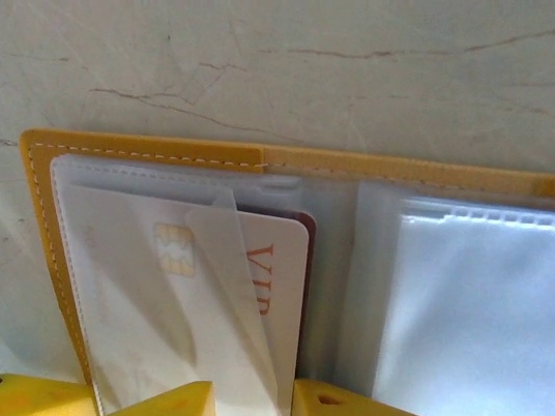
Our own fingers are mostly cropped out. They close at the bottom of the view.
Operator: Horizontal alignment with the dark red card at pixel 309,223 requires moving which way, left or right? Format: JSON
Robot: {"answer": "right"}
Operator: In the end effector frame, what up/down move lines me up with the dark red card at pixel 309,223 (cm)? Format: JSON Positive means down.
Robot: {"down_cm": -4.4}
